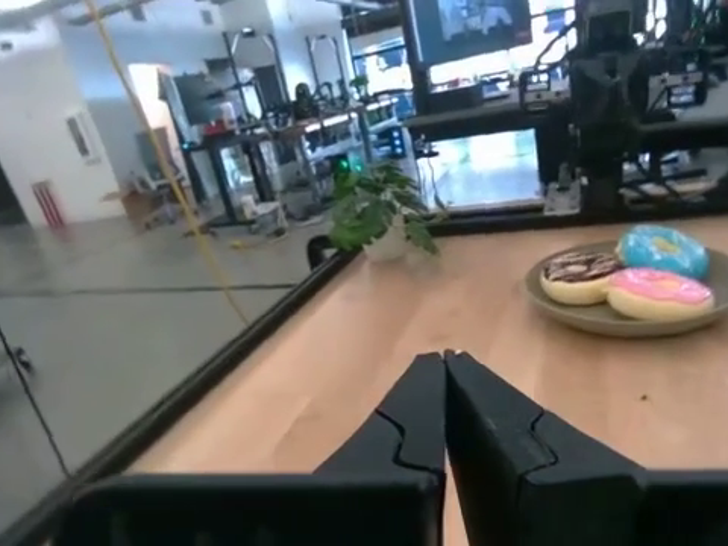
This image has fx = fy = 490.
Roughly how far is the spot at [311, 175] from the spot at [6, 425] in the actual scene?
about 2648 mm
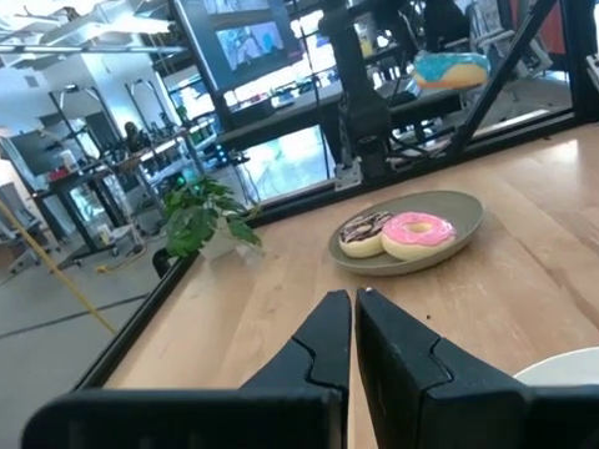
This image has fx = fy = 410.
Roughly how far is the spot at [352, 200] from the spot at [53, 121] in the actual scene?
about 4288 mm
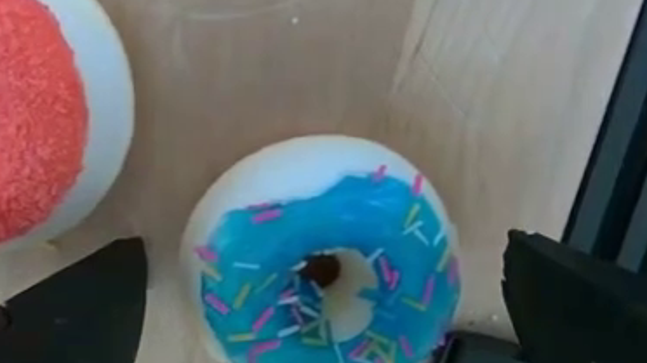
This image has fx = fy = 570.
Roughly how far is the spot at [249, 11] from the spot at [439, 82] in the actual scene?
about 40 mm
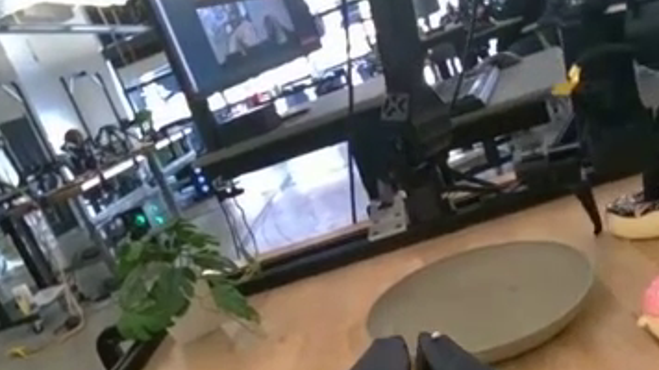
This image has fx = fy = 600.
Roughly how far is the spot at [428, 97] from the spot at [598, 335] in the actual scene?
about 364 mm
